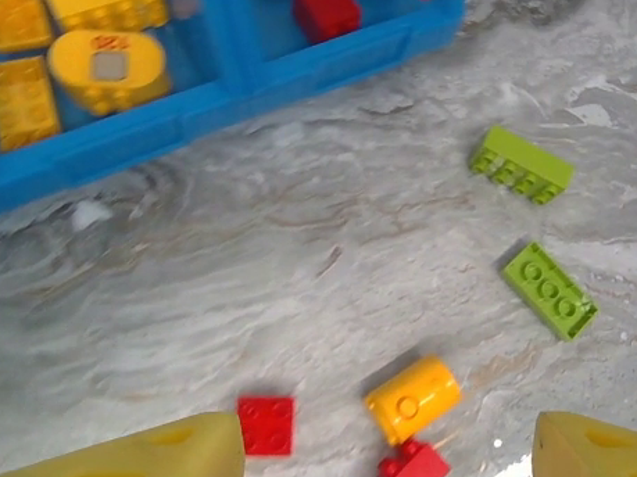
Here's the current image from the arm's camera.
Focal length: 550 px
Suppose someone exchanges the positions of the yellow cylinder seen at [412, 398] and the red square seen at [265, 425]; where would the red square seen at [265, 425] sit relative to the yellow cylinder seen at [412, 398] in the photo, left or right?
right
Tapping the yellow cylinder seen at [412, 398] on its left side as the camera sees it: will that move the yellow cylinder seen at [412, 398] away from the red square seen at [265, 425]?
yes
